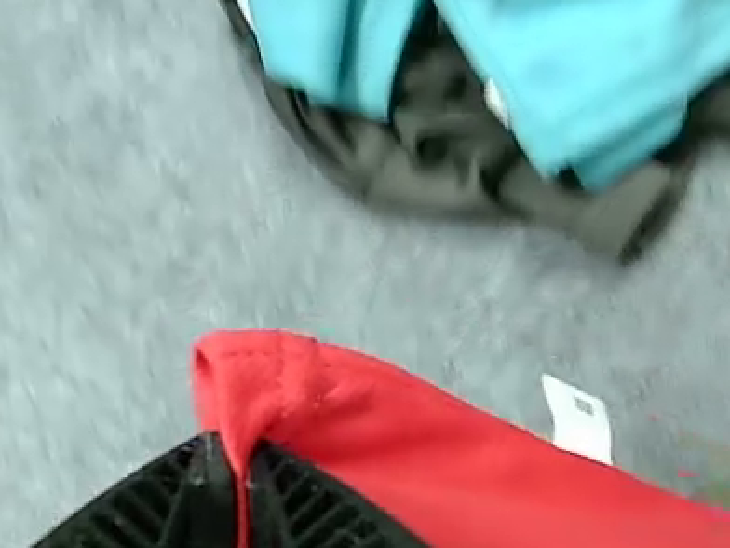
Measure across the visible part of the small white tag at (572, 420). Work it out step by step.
Real size ≈ 1.6 cm
Edges: (554, 424), (607, 414)
Size in the image = √((607 − 554)² + (424 − 414)²) = 54 px
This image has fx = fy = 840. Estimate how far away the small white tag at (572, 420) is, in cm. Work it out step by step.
Depth = focal length × real size / size in the image = 840 × 1.6 / 54 = 24.9 cm
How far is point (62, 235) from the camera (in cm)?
32.1
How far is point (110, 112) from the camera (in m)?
0.327
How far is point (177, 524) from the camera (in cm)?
11.2
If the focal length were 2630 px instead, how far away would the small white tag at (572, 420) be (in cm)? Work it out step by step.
Depth = focal length × real size / size in the image = 2630 × 1.6 / 54 = 77.9 cm
